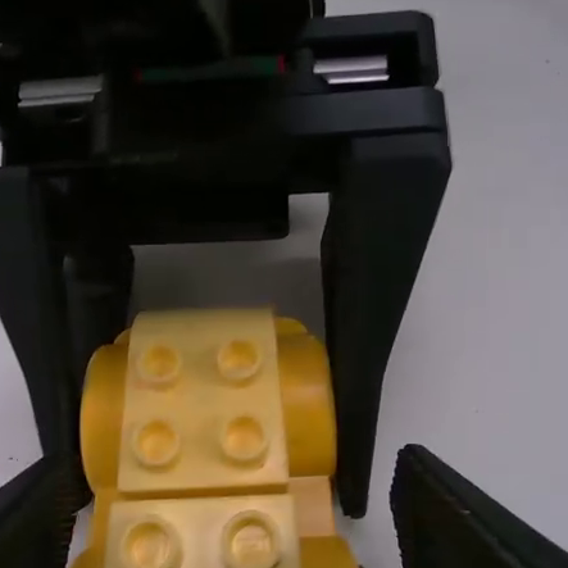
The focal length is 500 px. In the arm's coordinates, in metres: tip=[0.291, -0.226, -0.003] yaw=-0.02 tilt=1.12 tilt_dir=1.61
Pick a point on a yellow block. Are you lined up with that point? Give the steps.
Yellow block: pixel (209, 546)
Where the gripper would land if it went straight down: (235, 476)
Offset right in the image ~ -0.004 m
Offset up in the image ~ -0.013 m
Image right, in the arm's axes = (cos(yaw), sin(yaw)) = (cos(-0.02), sin(-0.02)) = (1.000, -0.020)
Image up, in the arm's axes = (-sin(yaw), cos(yaw)) = (0.020, 1.000)
Move = offset right * image right + offset up * image up = -0.004 * (1.000, -0.020) + (-0.013) * (0.020, 1.000) = (-0.004, -0.013) m
New position = tip + move = (0.291, -0.226) + (-0.004, -0.013) = (0.287, -0.239) m
Distance to move = sqrt((-0.004)**2 + (-0.013)**2) = 0.014 m
Lined up (within 0.02 m)? 0.014 < 0.02, so yes
